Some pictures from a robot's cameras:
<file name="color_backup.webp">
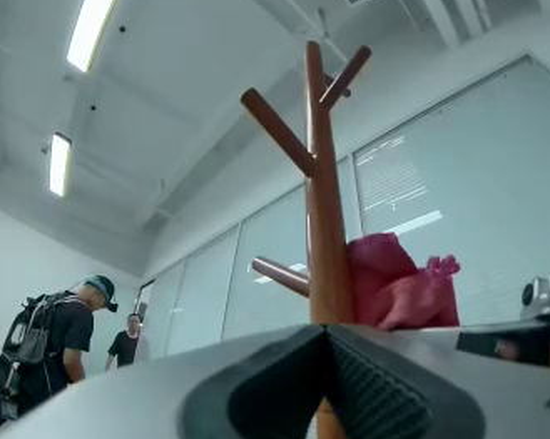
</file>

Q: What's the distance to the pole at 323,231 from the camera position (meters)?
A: 0.17m.
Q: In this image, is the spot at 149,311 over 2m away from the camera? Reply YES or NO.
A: YES.
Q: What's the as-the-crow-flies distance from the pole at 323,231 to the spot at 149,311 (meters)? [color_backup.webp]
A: 3.26m.
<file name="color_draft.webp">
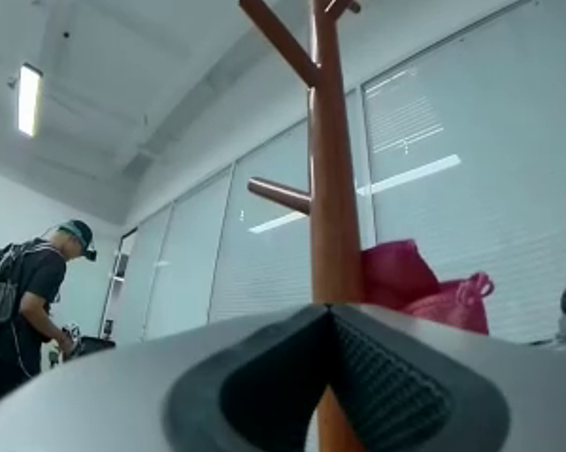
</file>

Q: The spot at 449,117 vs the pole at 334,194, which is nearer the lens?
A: The pole at 334,194.
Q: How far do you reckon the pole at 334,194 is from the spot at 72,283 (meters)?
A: 4.01m.
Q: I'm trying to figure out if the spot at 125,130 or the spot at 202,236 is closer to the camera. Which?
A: The spot at 202,236.
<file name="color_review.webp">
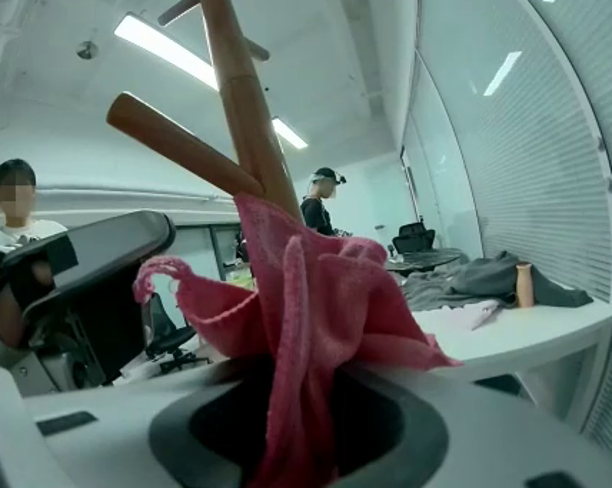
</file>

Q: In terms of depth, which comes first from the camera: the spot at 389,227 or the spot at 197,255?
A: The spot at 197,255.
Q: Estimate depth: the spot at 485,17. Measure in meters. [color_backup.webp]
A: 0.75m.
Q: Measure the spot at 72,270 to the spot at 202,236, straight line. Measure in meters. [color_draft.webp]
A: 2.47m.
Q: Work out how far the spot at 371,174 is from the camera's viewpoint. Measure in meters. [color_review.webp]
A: 3.84m.
